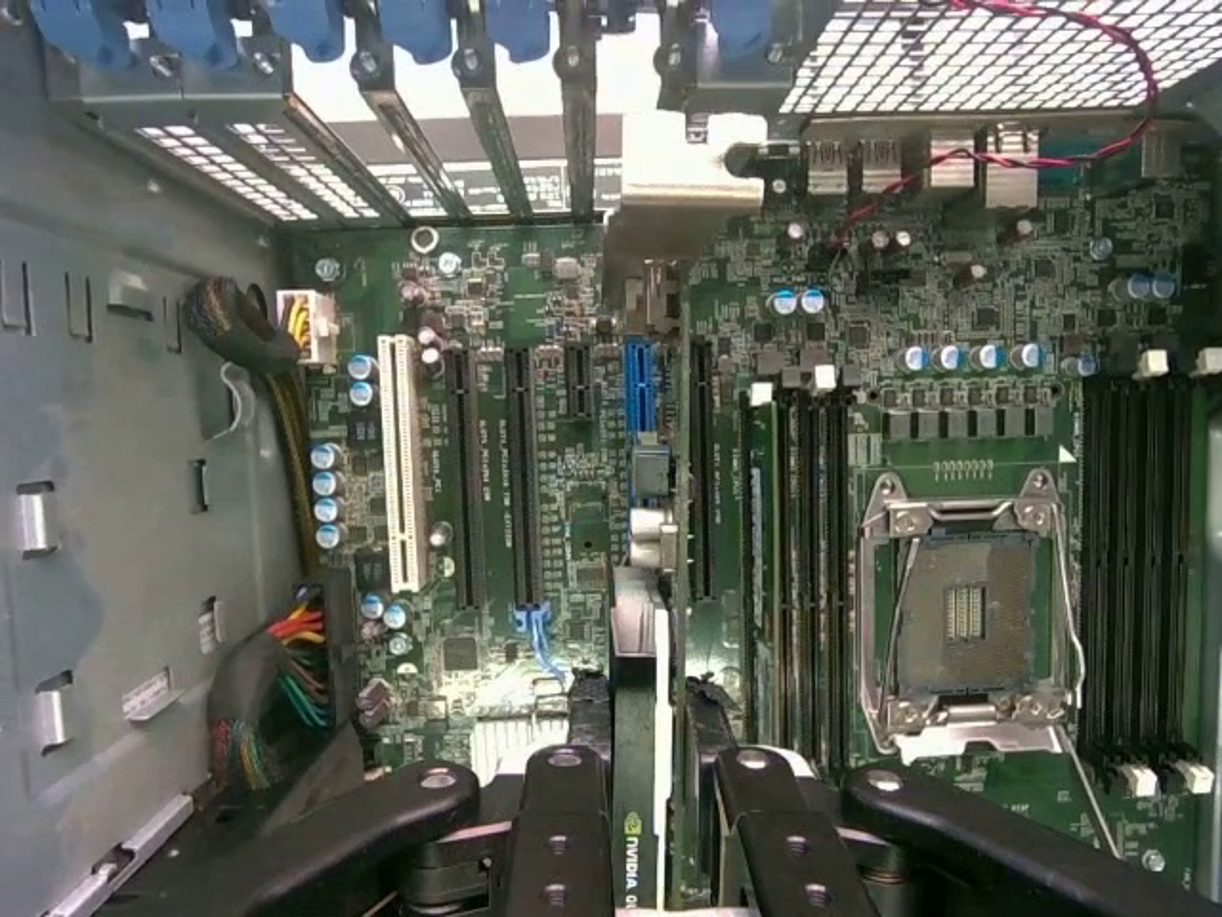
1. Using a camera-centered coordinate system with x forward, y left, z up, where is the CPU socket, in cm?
(27.1, -13.1, -6.6)
